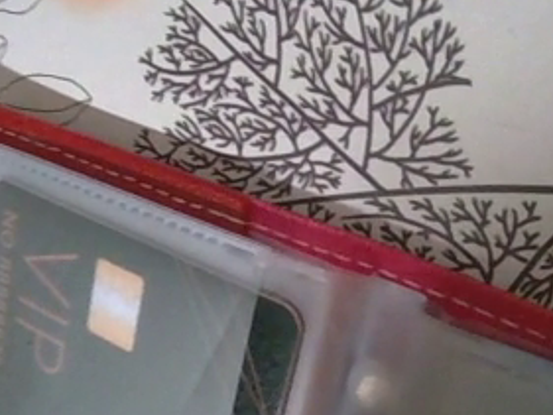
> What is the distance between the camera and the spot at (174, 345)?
10.5 centimetres
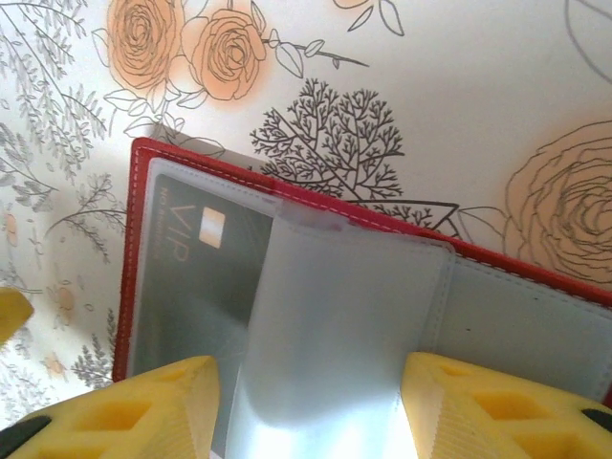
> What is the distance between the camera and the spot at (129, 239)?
14.2 centimetres
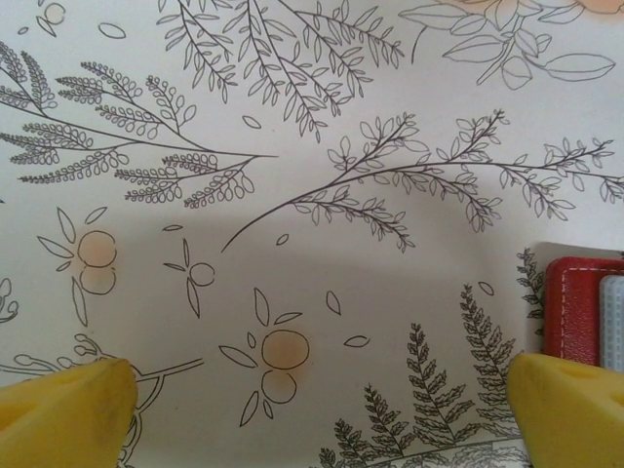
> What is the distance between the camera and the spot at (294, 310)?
10.4 centimetres
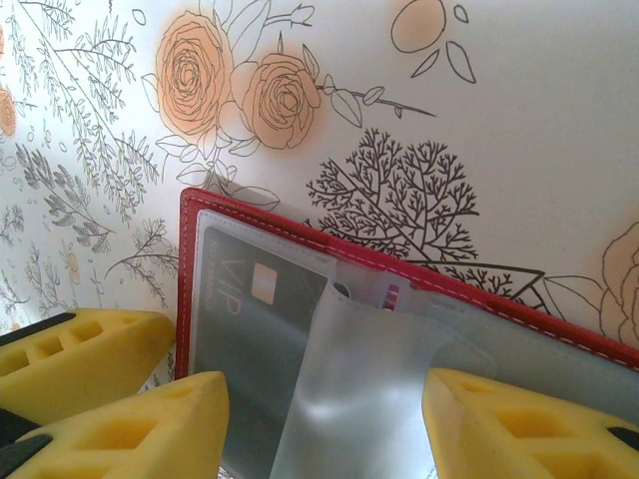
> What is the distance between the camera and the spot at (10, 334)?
14.3 centimetres
